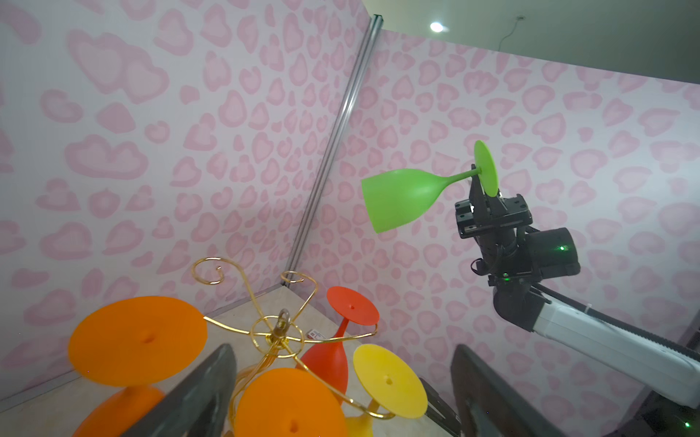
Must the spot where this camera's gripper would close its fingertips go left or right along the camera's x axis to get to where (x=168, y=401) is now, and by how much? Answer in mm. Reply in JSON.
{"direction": "left", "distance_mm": 47}

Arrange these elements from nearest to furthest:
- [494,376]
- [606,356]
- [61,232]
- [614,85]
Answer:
1. [494,376]
2. [606,356]
3. [61,232]
4. [614,85]

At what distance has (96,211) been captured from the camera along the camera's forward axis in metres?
0.40

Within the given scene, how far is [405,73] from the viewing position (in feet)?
2.61

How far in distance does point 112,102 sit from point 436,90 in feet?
2.55

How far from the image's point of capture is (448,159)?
75.5 cm

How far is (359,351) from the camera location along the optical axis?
242 millimetres

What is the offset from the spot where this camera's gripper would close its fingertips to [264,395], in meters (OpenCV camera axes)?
(-0.052, 0.061, 0.069)

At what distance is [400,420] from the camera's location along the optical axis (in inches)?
23.91

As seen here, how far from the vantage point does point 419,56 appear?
77.7cm

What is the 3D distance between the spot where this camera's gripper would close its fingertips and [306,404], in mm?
109

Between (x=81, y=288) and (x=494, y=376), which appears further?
(x=81, y=288)

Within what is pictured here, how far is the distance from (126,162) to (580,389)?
3.662 ft

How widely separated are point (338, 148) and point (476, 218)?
610 mm

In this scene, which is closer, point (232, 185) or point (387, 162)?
point (232, 185)

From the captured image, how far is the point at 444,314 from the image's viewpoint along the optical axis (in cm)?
76.8

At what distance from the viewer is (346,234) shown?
0.90m

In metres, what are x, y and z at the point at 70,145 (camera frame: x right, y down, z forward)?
(-0.385, -0.097, 0.347)

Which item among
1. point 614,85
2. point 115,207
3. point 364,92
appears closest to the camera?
point 115,207

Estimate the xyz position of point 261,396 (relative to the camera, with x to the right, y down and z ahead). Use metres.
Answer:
(-0.053, 0.111, 0.163)

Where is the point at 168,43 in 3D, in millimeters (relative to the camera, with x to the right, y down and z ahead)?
(-282, -266, 398)

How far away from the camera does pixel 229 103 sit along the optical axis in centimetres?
52.6

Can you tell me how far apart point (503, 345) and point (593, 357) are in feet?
1.27

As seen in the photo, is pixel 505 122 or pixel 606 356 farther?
pixel 505 122

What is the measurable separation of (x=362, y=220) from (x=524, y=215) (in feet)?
1.81

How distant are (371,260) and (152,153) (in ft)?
2.19

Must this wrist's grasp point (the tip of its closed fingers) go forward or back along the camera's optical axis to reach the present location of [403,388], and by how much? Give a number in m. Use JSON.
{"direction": "forward", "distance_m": 0.128}
